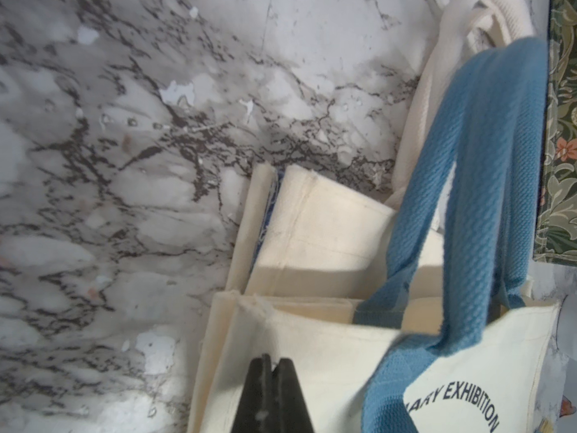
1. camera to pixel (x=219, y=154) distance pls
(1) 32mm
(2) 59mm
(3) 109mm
3
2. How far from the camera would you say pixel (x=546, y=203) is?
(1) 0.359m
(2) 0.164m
1
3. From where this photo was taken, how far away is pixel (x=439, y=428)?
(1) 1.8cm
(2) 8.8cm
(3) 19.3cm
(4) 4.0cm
3
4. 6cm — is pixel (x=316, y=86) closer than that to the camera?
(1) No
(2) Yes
1
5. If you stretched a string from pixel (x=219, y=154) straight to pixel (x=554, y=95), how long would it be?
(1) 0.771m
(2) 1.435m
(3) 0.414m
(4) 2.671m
3
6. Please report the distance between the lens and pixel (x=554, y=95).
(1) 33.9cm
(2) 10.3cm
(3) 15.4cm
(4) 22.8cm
1
